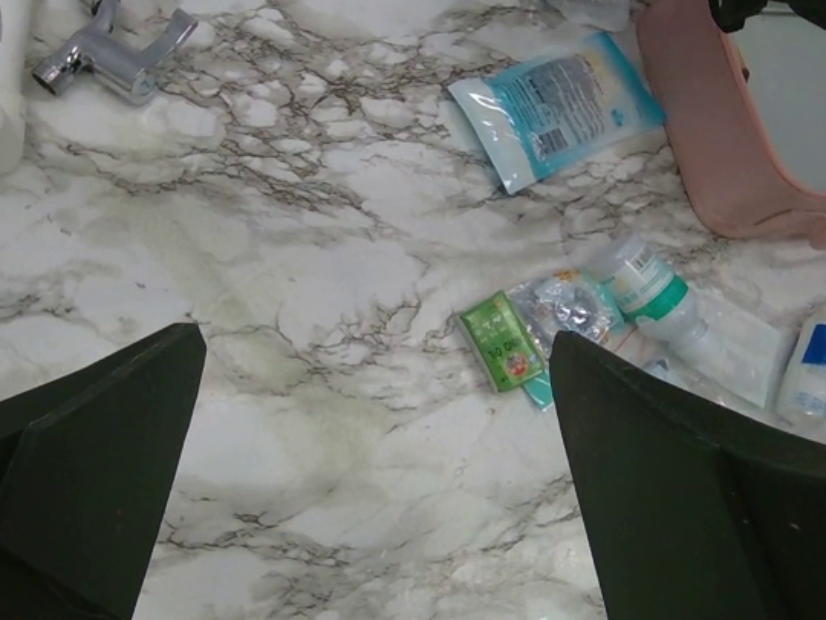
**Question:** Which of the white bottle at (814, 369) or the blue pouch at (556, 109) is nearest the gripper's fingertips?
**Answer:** blue pouch

